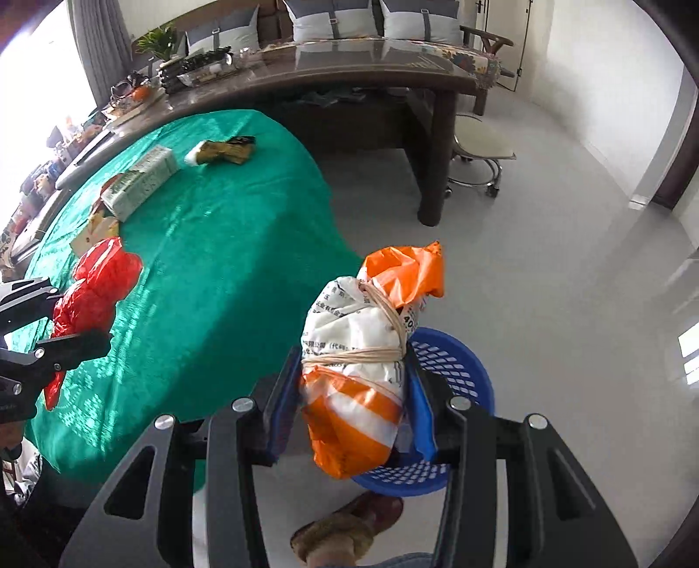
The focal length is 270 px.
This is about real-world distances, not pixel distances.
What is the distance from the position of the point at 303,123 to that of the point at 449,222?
59.2 centimetres

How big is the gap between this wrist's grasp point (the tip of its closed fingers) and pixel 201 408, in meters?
0.13

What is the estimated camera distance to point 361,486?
47.5cm

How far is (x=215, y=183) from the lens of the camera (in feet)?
0.89

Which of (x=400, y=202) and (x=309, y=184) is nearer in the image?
(x=309, y=184)

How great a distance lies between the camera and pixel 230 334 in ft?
0.62

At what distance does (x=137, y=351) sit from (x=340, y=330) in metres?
0.19

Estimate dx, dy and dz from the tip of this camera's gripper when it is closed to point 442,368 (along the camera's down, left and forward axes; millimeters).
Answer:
(106, -168, 321)

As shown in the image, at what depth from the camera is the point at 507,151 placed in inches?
27.99

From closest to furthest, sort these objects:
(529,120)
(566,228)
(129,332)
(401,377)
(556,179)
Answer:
(401,377)
(129,332)
(566,228)
(556,179)
(529,120)

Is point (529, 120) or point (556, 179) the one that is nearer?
point (556, 179)

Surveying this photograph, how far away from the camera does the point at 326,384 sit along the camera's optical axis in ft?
0.31

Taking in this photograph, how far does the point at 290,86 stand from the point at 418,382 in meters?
0.58

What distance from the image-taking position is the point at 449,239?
78.7 cm

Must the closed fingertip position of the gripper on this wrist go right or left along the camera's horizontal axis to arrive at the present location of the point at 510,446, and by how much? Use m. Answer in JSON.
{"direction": "right", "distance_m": 0.047}

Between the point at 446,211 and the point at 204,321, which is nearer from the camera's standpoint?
the point at 204,321

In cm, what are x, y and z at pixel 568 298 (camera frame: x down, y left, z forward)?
(2.9, -72.3, 66.6)

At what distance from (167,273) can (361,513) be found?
522mm

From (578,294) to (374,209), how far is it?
779 mm

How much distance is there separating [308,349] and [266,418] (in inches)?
1.42

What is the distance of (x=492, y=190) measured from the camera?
85.7cm

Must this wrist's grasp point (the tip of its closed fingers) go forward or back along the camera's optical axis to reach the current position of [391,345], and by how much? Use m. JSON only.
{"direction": "back", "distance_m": 0.027}

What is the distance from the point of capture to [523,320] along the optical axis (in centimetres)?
64.4

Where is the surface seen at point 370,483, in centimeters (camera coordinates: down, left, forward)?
(25.4, -2.8, 28.6)

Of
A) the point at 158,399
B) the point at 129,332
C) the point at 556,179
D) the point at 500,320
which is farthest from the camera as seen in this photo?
the point at 556,179

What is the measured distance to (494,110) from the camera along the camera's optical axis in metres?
1.39

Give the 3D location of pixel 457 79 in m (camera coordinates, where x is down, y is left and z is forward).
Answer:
(-0.452, -0.234, 0.411)
